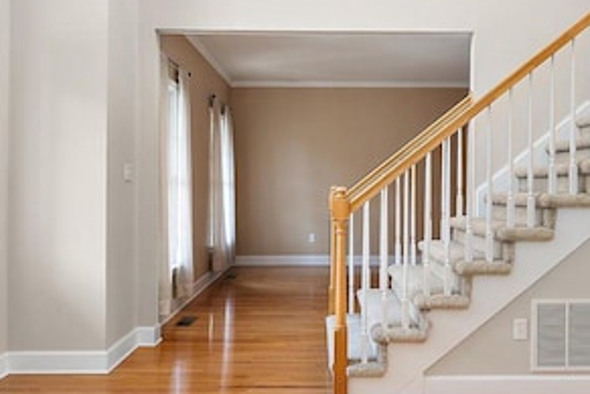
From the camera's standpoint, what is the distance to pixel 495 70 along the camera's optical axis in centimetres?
496

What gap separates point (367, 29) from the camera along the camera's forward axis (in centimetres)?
503

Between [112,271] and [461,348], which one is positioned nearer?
[461,348]

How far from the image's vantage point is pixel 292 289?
26.3 feet

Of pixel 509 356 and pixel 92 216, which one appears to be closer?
pixel 509 356

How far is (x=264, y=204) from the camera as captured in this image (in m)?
10.3

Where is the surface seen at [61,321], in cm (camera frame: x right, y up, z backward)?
(-146, -78, -456)

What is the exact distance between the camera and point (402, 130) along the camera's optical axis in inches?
396

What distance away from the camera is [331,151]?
10168 millimetres

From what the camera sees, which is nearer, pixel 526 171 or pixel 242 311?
pixel 526 171

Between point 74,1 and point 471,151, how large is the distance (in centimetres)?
274

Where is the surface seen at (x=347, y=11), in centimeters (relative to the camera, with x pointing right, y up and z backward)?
(38, 134, -504)

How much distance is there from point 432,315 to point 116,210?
2.23m

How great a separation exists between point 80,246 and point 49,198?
360mm

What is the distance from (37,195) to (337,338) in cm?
211

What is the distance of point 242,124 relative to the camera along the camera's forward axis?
10.2 meters

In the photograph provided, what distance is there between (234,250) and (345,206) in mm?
6502

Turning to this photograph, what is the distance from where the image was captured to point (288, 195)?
10.3m

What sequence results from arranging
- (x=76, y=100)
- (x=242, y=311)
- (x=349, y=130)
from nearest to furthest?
(x=76, y=100)
(x=242, y=311)
(x=349, y=130)

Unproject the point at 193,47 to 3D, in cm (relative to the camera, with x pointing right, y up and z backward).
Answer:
(-103, 153, -727)

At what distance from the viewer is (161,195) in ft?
18.7

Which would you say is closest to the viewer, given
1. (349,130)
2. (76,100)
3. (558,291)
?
(558,291)

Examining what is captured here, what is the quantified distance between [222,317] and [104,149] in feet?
7.64
